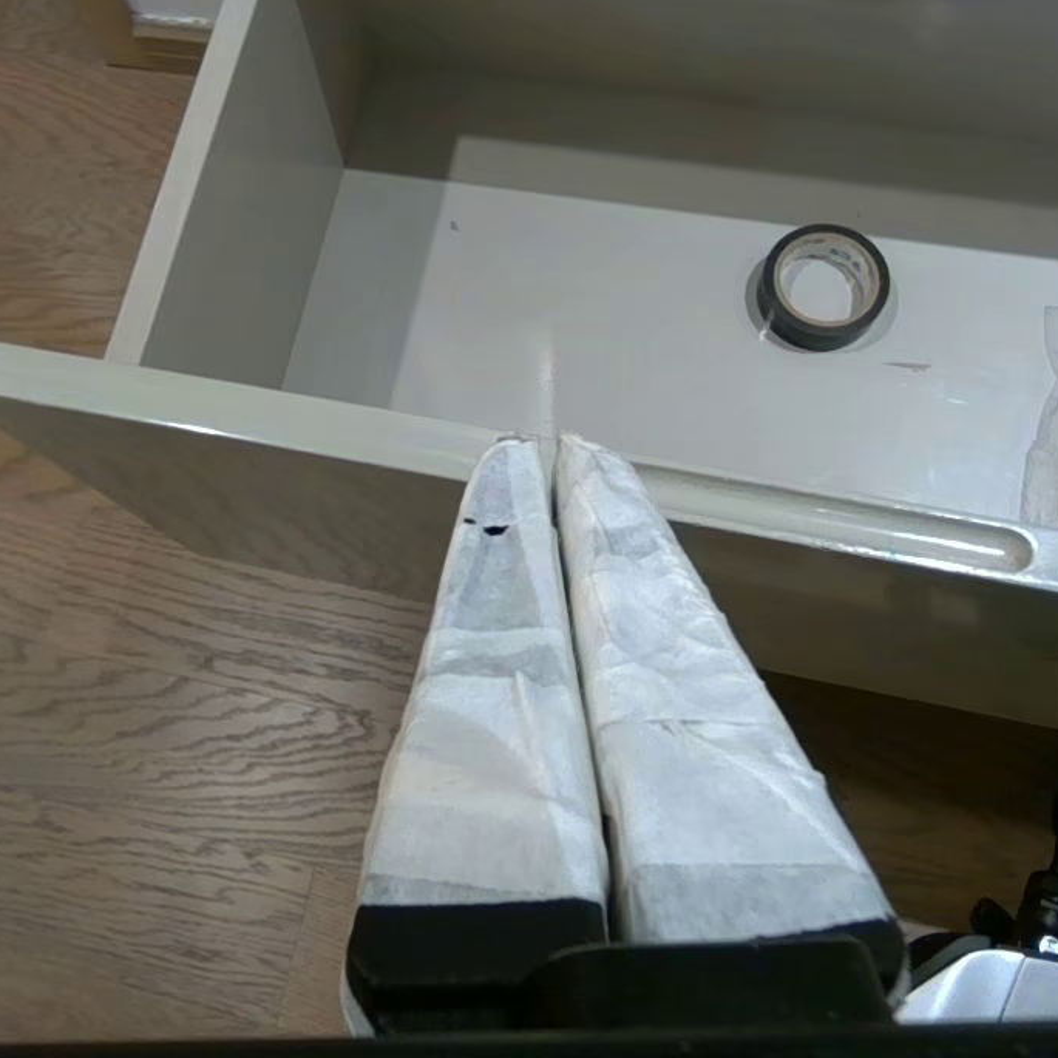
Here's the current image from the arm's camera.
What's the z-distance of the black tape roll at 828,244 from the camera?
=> 52.8 centimeters
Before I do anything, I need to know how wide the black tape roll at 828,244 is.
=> 6.3 centimeters
